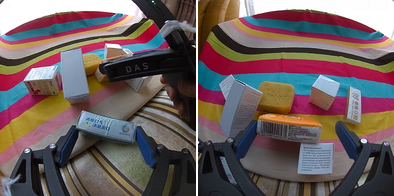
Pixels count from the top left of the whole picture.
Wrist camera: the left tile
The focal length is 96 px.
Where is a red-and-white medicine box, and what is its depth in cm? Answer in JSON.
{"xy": [44, 80], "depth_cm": 13.1}
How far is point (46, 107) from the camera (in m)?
0.145
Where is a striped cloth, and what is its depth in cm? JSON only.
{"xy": [30, 105], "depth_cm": 14.1}
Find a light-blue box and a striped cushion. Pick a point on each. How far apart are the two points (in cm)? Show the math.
Light-blue box: at (108, 127), depth ≈ 10.6 cm
Striped cushion: at (123, 172), depth ≈ 8.8 cm
Gap in the image plane ≈ 5.7 cm
Depth gap = 10.6 − 8.8 = 1.8 cm
Total distance = √(gap in the image plane² + depth gap²) = √(5.7² + 1.8²) = 6.0 cm
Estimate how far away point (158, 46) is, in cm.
43.6
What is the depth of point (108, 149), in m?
0.122
